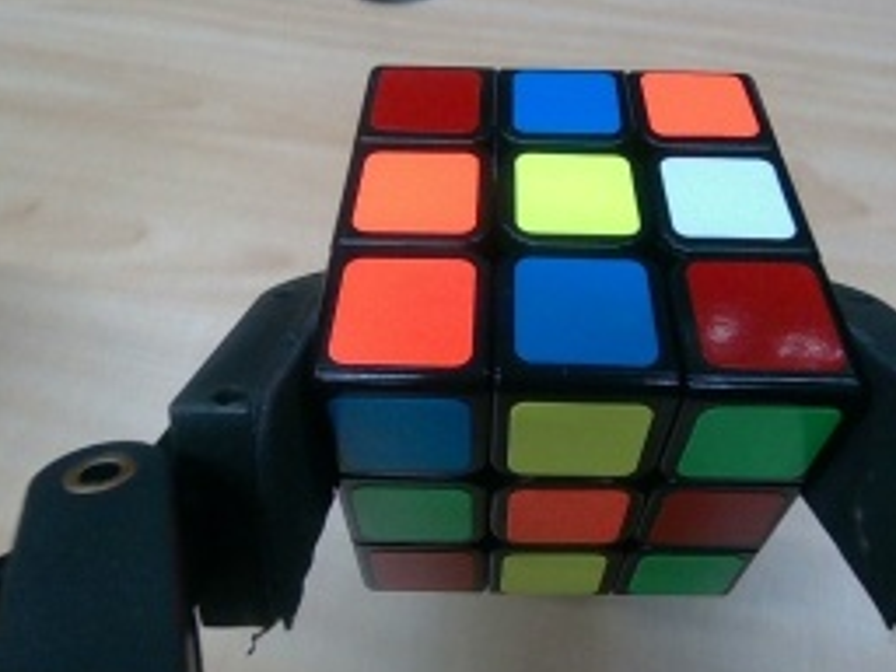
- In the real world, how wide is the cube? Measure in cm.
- 5 cm.
